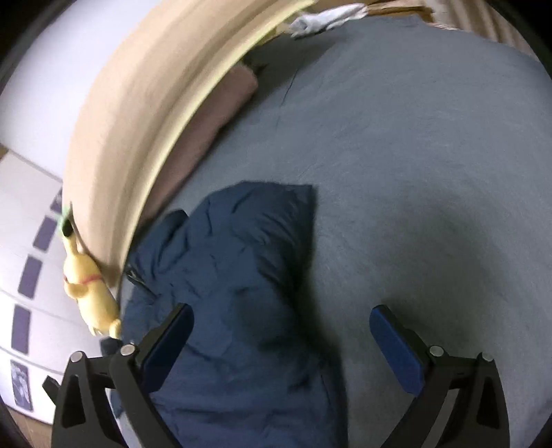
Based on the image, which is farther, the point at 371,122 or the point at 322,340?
the point at 371,122

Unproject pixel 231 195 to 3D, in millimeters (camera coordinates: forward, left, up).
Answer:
(206, 48, 45)

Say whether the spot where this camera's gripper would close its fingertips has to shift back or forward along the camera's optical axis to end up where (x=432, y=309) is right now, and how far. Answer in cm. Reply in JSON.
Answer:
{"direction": "back", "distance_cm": 2.6}

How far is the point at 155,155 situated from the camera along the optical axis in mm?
338

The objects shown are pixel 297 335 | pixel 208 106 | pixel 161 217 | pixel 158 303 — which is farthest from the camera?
pixel 161 217

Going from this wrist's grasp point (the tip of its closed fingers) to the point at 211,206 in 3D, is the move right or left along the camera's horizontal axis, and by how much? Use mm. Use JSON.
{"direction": "left", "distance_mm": 72}

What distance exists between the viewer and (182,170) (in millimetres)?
432

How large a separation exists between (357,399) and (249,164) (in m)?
0.306

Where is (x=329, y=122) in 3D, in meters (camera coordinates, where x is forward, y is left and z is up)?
(0.219, -0.062, 0.141)

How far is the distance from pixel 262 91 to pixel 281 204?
378 millimetres

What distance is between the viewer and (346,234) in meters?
0.164

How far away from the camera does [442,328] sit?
0.308 feet

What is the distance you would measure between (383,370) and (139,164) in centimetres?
48.4

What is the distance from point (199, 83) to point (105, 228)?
1.464ft

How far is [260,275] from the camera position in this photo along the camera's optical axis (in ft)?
0.488

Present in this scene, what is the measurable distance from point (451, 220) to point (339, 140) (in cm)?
14.1

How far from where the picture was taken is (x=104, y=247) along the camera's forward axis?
483 mm

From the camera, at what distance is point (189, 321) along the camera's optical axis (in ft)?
0.325

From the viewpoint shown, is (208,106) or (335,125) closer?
(335,125)

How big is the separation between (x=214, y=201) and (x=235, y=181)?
9.8 centimetres

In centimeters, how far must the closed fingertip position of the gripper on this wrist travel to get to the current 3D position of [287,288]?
2.5

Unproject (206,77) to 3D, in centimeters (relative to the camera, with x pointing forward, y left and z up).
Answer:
(25.0, 11.6, 26.3)

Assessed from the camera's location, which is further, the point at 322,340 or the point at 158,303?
the point at 158,303

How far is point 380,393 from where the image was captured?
0.331 feet

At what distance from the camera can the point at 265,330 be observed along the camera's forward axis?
135 millimetres

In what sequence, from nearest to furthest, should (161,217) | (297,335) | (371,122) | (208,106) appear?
(297,335), (371,122), (208,106), (161,217)

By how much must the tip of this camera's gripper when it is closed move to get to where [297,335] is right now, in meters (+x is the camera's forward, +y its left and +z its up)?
(0.008, -0.012, -0.030)
